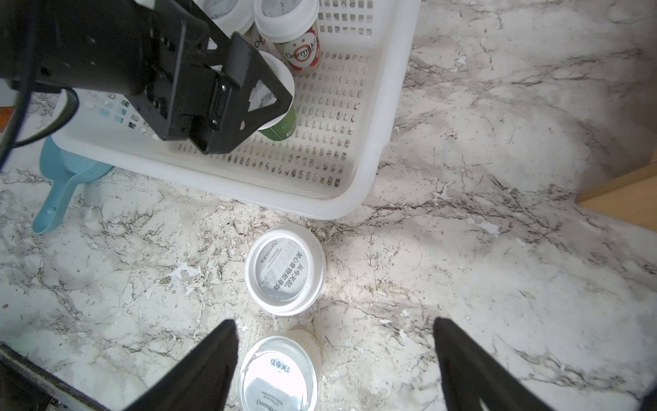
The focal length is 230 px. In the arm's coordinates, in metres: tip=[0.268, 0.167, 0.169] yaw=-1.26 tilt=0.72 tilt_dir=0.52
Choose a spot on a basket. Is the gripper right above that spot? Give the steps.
Basket: pixel (309, 176)
Going straight down, the gripper lands at: (358, 291)
Offset right in the image ≈ -0.059 m
Offset up in the image ≈ 0.128 m
Image right, in the arm's axes = (cos(yaw), sin(yaw)) = (cos(-1.26), sin(-1.26)) = (0.306, -0.952)
Image up, in the arm's axes = (-sin(yaw), cos(yaw)) = (0.952, 0.306)
Move = offset right × image right + offset up × image up = -0.059 × (0.306, -0.952) + 0.128 × (0.952, 0.306) = (0.104, 0.095) m
New position = tip + move = (0.268, 0.167) + (0.104, 0.095) = (0.372, 0.262) m
Length of the move = √(0.104² + 0.095²) = 0.141 m
Lined up (within 0.02 m)? 0.141 ≥ 0.02, so no
